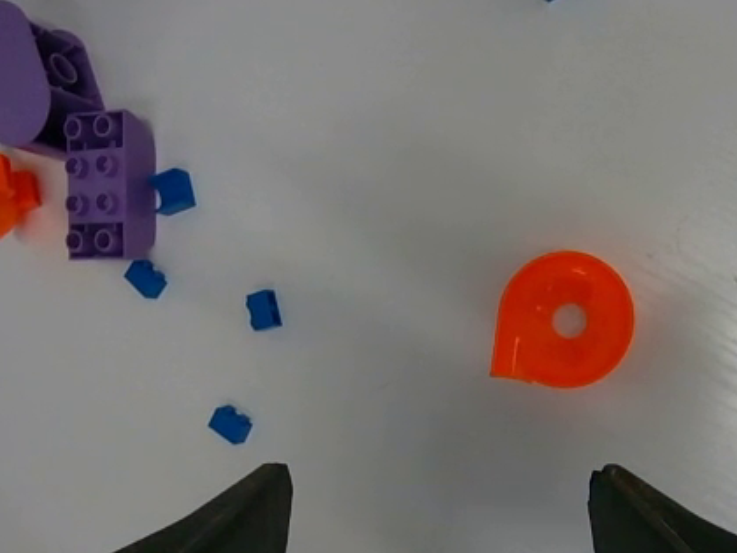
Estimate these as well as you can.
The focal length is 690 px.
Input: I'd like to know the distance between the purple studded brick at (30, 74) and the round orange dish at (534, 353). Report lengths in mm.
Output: 240 millimetres.
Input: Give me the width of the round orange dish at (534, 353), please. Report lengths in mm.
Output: 46 millimetres.
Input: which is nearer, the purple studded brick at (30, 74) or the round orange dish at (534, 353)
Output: The round orange dish.
